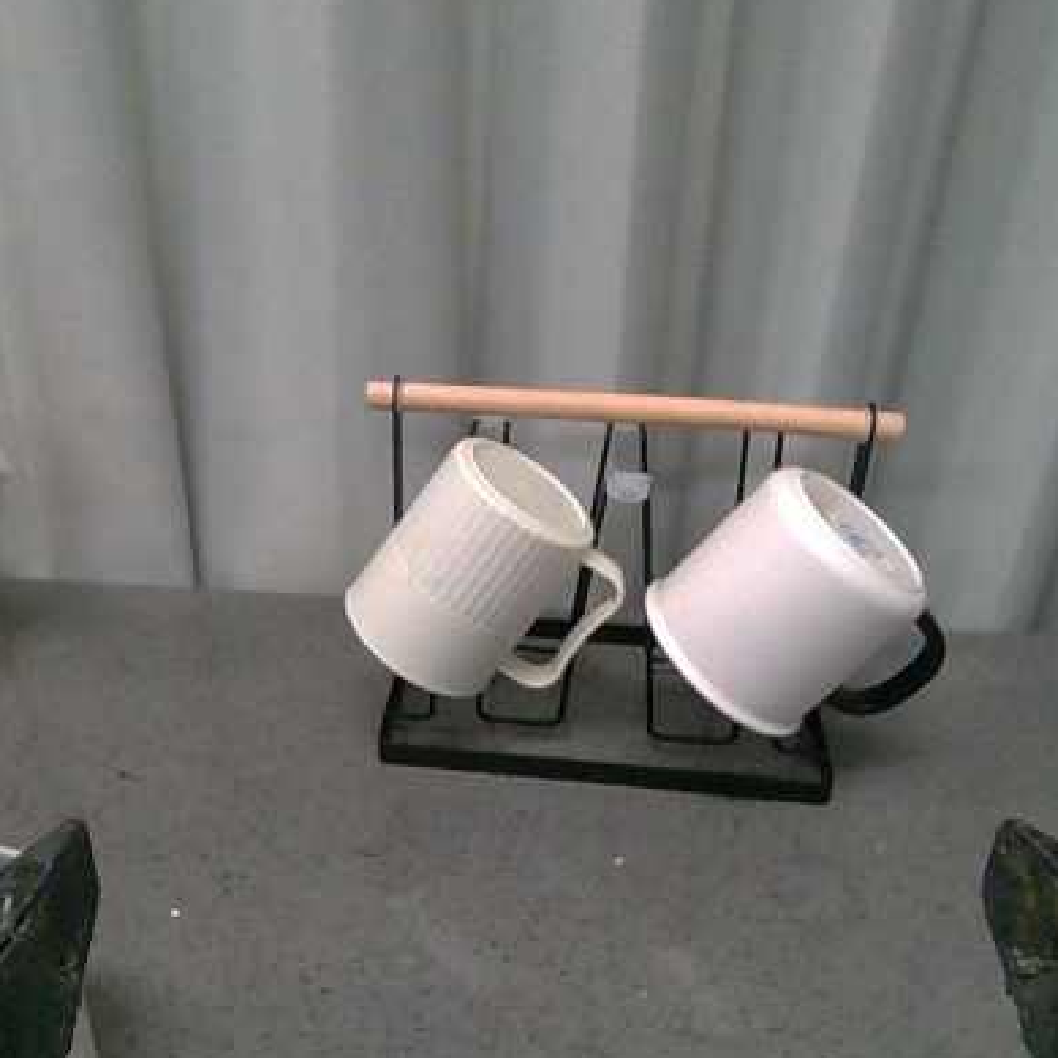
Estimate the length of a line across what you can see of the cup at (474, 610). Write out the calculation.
Real size ≈ 11.3 cm
Edges: (419, 686), (565, 487)
Size in pixels = √((565 − 419)² + (686 − 487)²) = 247 px
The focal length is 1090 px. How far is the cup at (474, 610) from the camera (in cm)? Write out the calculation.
Depth = focal length × real size ÷ size in pixels = 1090 × 11.3 ÷ 247 = 49.9 cm
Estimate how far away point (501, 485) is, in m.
0.482
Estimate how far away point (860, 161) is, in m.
0.537
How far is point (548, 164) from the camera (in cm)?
56.0
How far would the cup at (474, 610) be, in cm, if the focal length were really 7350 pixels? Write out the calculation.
Depth = focal length × real size ÷ size in pixels = 7350 × 11.3 ÷ 247 = 336.3 cm
